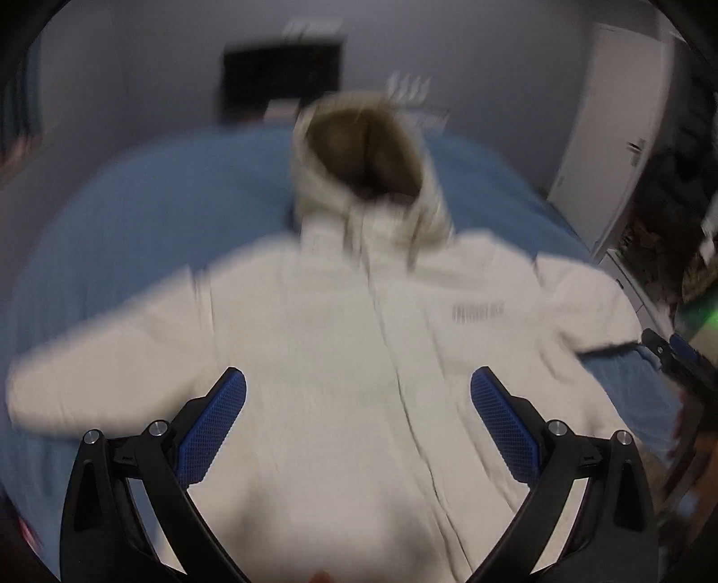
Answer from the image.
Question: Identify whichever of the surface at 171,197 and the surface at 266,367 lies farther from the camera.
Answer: The surface at 171,197 sits farther back.

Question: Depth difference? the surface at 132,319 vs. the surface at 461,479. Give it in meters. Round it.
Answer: Around 0.07 m, I think.

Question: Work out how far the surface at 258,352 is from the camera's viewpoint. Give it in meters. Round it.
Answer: The camera is 0.31 m from the surface at 258,352.

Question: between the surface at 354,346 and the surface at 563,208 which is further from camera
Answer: The surface at 563,208 is more distant.

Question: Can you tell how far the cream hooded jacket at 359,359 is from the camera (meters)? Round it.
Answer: 0.33 m.

